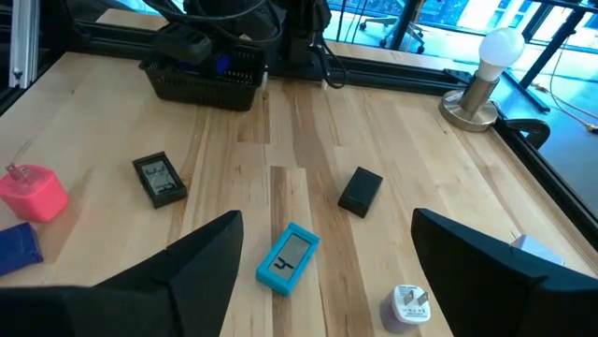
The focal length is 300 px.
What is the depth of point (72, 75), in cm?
43.1
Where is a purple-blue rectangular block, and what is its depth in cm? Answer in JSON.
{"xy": [20, 247], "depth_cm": 24.2}
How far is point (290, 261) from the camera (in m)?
0.281
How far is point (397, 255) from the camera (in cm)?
32.3
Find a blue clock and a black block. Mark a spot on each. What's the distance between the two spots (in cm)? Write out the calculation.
Blue clock: pixel (278, 272), depth ≈ 27.1 cm
Black block: pixel (362, 188), depth ≈ 35.9 cm
Gap across the image ≈ 11.4 cm
Depth gap = 35.9 − 27.1 = 8.8 cm
Distance = √(gap across the image² + depth gap²) = √(11.4² + 8.8²) = 14.4 cm
